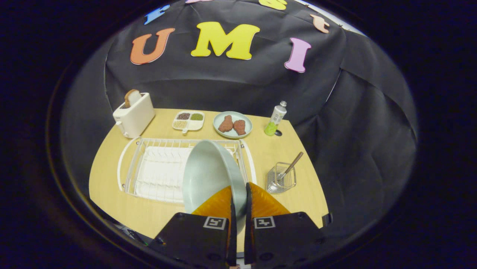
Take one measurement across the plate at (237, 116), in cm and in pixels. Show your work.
Actual span ≈ 20.8 cm
Edges: (213, 125), (252, 125)
Span in the image = 252 - 213 = 39 px
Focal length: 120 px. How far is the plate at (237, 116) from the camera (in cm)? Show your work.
Depth = focal length × actual span / span in the image = 120 × 20.8 / 39 = 64.0 cm
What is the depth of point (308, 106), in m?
0.85
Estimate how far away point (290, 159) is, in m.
0.54
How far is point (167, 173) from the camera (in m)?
0.36
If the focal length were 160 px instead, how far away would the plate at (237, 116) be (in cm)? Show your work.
Depth = focal length × actual span / span in the image = 160 × 20.8 / 39 = 85.3 cm
